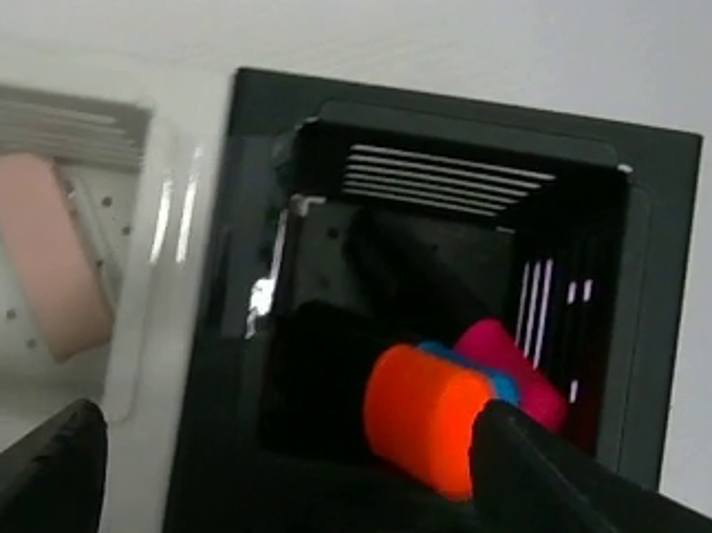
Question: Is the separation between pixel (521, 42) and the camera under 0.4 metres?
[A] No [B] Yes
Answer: B

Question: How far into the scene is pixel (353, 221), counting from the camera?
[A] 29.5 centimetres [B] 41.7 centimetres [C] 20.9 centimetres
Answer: A

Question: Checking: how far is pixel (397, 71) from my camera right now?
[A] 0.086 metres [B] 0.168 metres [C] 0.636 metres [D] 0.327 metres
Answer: D

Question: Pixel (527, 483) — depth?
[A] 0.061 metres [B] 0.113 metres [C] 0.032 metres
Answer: B

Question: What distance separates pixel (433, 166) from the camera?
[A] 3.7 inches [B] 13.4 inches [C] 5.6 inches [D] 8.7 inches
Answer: D

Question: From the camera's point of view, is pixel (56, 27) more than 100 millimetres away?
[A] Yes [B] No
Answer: A

